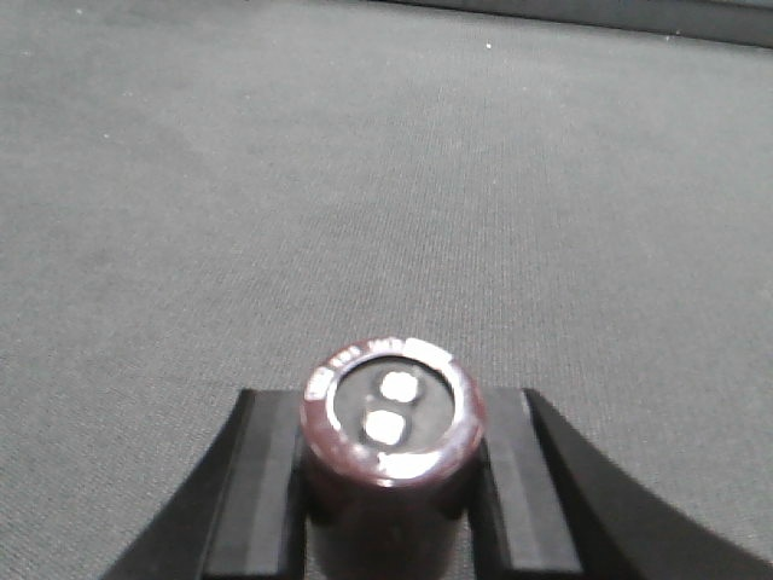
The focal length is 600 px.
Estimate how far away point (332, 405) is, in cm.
9.6
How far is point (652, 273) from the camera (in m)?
0.325
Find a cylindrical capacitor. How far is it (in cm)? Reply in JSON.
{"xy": [393, 416], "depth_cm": 9.6}
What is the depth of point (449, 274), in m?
0.309
